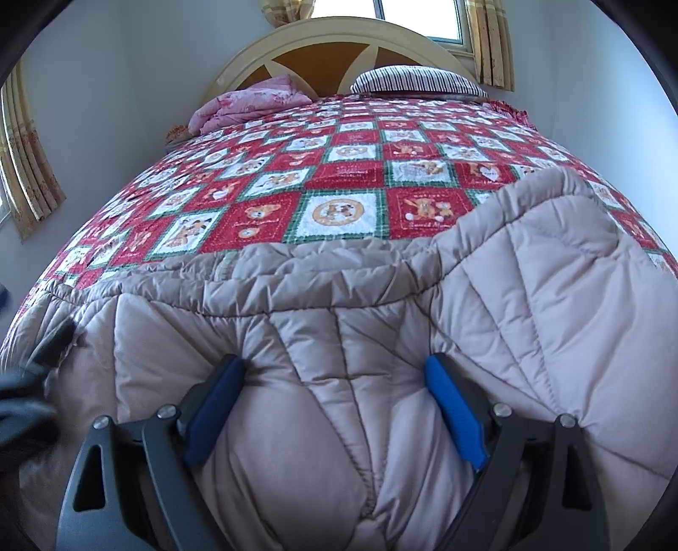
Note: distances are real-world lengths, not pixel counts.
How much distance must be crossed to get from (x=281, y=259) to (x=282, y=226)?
12.0 cm

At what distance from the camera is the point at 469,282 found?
106 millimetres

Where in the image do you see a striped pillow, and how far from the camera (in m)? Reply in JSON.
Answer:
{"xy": [415, 81], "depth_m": 0.816}

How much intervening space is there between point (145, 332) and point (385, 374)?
0.367 feet

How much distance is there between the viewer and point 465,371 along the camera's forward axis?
0.314 ft

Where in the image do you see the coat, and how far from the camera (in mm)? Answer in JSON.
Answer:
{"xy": [530, 297], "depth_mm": 86}

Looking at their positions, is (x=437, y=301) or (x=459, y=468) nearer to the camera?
(x=459, y=468)

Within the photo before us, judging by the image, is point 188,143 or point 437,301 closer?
point 437,301

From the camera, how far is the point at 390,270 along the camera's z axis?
112 millimetres

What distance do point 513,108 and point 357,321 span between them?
169.7 centimetres

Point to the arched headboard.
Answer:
(318, 43)

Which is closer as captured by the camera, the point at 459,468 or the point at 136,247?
the point at 459,468

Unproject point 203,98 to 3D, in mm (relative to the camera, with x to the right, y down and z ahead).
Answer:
(-837, -1245, 1197)

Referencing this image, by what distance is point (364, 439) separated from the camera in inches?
3.17

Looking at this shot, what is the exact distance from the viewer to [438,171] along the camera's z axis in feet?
0.884

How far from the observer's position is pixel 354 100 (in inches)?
35.40

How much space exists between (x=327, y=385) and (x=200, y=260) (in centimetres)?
10.5

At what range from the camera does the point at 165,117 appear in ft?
4.151

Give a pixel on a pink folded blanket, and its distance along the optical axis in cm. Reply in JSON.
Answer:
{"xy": [250, 106], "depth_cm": 88.9}

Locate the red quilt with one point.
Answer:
(339,170)

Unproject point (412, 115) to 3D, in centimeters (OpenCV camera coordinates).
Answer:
(22.7, -48.6, 57.9)

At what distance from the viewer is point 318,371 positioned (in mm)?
98
